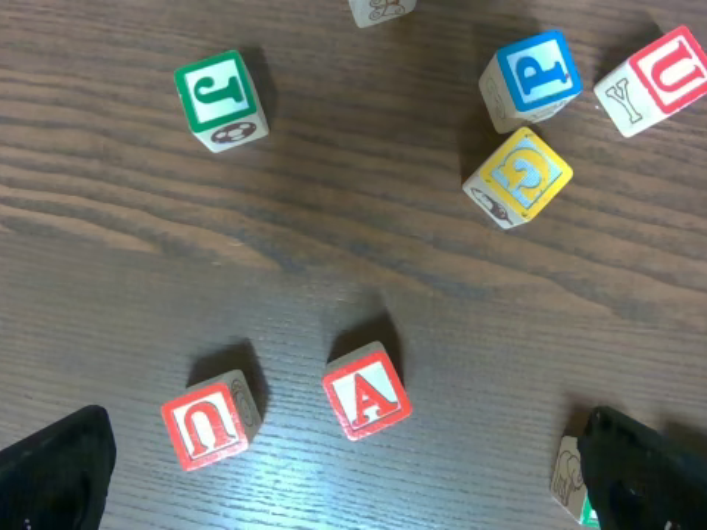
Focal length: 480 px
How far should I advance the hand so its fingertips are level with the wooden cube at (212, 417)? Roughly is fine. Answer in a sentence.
The approach-axis offset between the TCP and the wooden cube at (212, 417) is 80 mm.
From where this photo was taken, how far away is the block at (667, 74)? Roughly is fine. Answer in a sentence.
Judging by eye, the block at (667, 74) is 201 mm from the camera.
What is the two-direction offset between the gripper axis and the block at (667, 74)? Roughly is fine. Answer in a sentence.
Lining the jaws up with the block at (667, 74) requires a translation of 138 mm to the right and 57 mm up.
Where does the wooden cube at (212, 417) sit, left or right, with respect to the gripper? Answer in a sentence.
Compared with the jaws, the wooden cube at (212, 417) is off to the left.
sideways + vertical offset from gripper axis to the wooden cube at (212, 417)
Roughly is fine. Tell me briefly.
Shift 53 mm to the left and 72 mm down.
